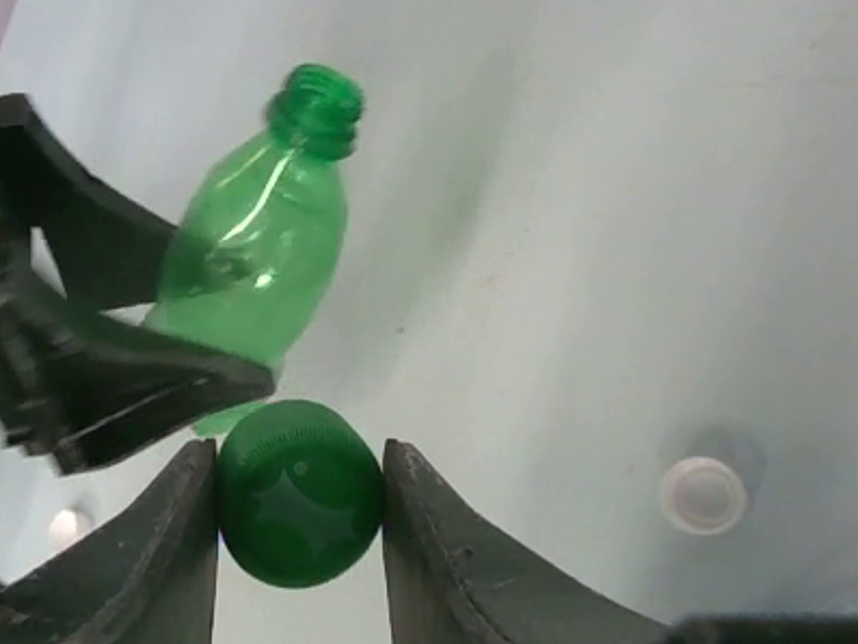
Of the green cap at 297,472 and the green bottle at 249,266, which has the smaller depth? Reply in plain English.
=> Checking the green cap at 297,472 against the green bottle at 249,266, the one with less depth is the green cap.
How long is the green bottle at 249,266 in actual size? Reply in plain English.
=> The true length of the green bottle at 249,266, not its pixel size, is 4.1 in.
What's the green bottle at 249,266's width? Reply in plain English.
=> The real width of the green bottle at 249,266 is roughly 2.1 in.
